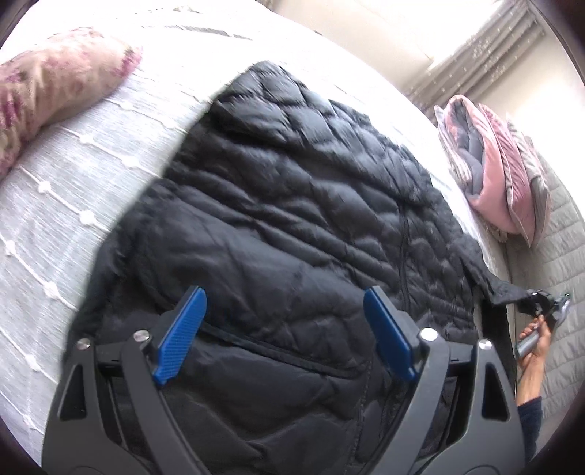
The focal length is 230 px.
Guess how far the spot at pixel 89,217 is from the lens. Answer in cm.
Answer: approximately 13.5 centimeters
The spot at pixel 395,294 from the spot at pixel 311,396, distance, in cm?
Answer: approximately 14.9 centimeters
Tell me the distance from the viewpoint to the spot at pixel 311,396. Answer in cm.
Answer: approximately 12.3 centimeters
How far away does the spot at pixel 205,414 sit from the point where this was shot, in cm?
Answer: approximately 9.4 centimeters
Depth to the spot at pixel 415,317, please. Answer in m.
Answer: approximately 0.223 meters
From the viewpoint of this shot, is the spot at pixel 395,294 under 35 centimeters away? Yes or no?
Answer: yes
